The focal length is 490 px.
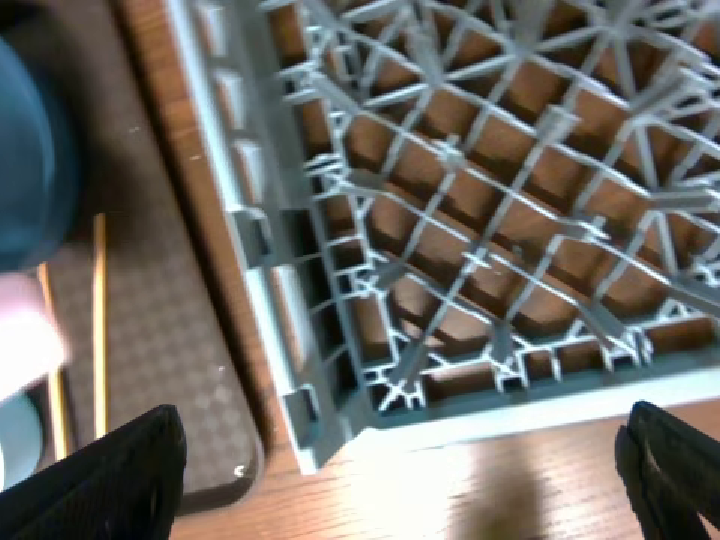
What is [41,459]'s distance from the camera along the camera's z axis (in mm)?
419

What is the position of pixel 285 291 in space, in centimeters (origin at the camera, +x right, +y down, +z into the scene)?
(-4.0, 1.2, 26.8)

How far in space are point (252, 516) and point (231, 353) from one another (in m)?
0.13

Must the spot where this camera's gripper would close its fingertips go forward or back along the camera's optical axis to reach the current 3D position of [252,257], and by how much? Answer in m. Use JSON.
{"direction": "forward", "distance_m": 0.155}

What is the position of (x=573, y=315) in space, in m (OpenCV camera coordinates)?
(0.136, 0.029, 0.299)

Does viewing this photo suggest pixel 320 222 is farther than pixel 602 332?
Yes

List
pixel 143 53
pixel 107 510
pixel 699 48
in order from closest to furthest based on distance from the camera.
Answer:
1. pixel 107 510
2. pixel 699 48
3. pixel 143 53

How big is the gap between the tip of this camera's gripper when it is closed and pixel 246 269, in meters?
0.17

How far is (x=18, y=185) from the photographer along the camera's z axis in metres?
0.39

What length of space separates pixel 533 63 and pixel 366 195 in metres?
0.13

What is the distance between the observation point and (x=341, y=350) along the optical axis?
0.32 meters

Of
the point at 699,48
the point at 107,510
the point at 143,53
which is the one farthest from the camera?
the point at 143,53

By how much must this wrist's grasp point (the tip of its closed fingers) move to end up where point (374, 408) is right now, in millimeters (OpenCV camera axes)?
(4, 59, 235)

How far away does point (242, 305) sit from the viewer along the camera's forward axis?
36.1 cm

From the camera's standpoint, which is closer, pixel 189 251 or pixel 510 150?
pixel 510 150

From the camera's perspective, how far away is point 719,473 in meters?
0.07

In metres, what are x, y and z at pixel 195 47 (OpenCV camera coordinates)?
(-0.079, -0.108, 0.240)

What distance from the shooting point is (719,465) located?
2.65 inches

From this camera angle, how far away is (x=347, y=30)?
0.990 feet

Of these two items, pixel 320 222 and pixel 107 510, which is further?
pixel 320 222

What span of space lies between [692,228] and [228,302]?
308 millimetres

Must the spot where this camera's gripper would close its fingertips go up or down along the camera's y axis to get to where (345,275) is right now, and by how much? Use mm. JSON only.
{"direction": "up", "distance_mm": 31}

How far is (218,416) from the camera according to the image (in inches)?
14.79

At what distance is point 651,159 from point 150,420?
29.2 cm

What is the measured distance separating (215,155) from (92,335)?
0.23 meters

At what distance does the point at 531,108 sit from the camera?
11.48 inches

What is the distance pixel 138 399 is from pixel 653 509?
1.269 ft
